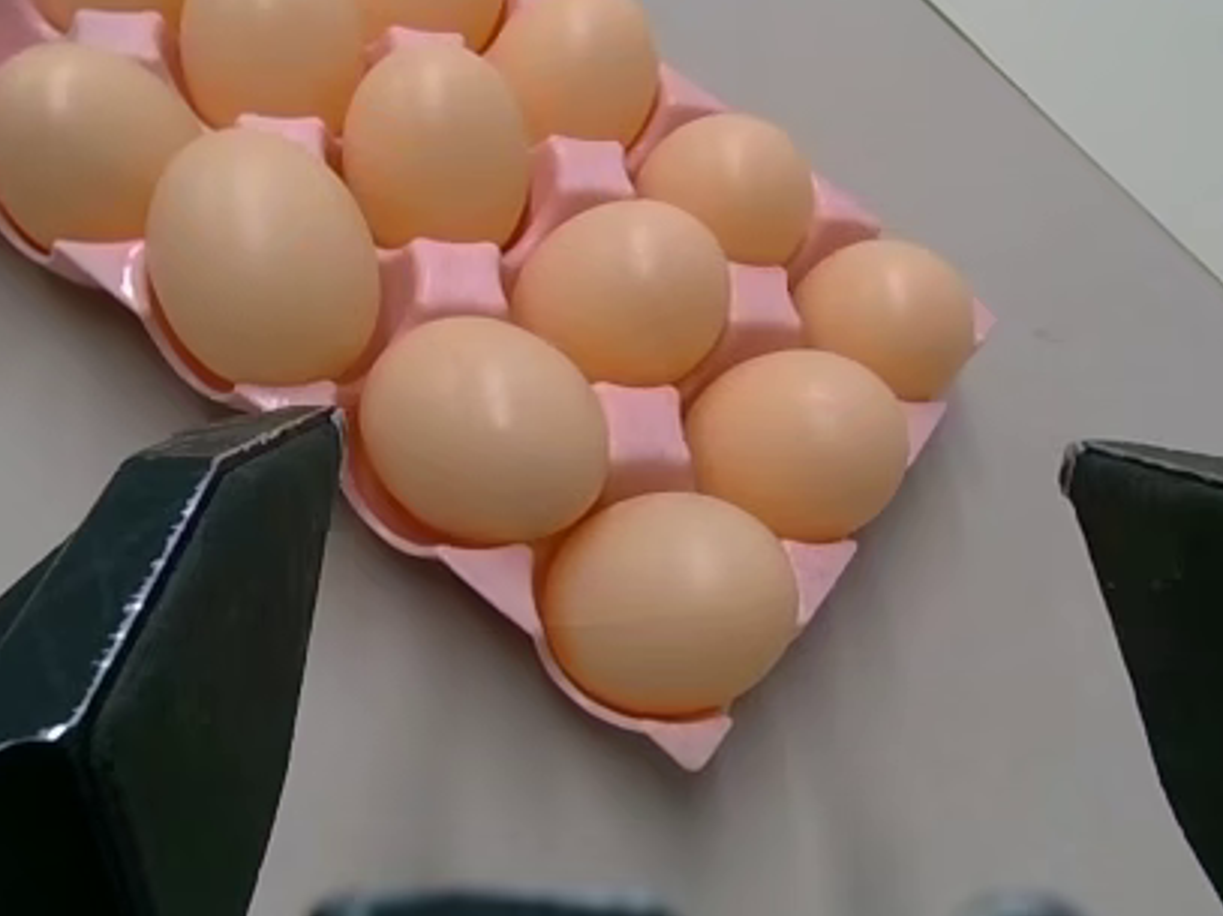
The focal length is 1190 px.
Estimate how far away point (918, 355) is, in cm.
25.4
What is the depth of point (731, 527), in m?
0.204
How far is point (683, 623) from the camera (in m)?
0.195
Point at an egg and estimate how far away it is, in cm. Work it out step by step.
Pixel: (265, 289)
Edges: (262, 133), (262, 382)
Size in pixels = 382 - 133 = 249 px
True size ≈ 4.5 cm
Depth = focal length × true size / size in pixels = 1190 × 4.5 / 249 = 21.5 cm
